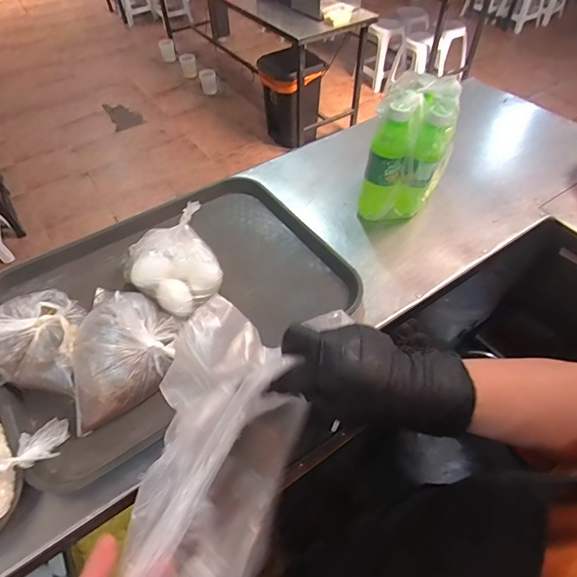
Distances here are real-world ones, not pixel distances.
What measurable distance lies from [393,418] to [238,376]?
135mm

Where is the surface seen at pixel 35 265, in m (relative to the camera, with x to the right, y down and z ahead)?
(-0.362, -0.033, 0.559)

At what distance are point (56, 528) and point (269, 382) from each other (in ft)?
0.922

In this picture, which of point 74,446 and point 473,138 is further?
point 473,138

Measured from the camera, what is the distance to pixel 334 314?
39.4 cm

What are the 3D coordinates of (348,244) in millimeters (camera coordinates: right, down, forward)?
(96, -70, 624)

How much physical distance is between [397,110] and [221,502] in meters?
0.514

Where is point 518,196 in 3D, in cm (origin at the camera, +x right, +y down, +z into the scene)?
(39.3, -15.7, 66.9)

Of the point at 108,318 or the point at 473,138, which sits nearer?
the point at 108,318

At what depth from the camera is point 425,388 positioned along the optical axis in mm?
313

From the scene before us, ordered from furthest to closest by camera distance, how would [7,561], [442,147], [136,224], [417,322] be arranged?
[417,322] > [136,224] > [442,147] > [7,561]

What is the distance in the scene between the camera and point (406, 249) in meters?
0.607

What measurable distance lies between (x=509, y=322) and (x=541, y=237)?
0.899 ft

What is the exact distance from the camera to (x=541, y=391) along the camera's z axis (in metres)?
0.338

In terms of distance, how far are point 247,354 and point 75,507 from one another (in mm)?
247

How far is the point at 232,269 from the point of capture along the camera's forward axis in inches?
23.84

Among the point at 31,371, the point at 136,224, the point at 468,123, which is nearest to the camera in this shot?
the point at 31,371

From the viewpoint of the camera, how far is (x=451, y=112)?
52.4cm

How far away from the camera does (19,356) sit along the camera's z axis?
0.458 meters

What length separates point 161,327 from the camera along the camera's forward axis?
466 millimetres

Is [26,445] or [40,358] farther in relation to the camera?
[40,358]

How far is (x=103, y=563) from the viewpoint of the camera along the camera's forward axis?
25.8 centimetres

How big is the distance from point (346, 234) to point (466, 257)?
0.187 metres
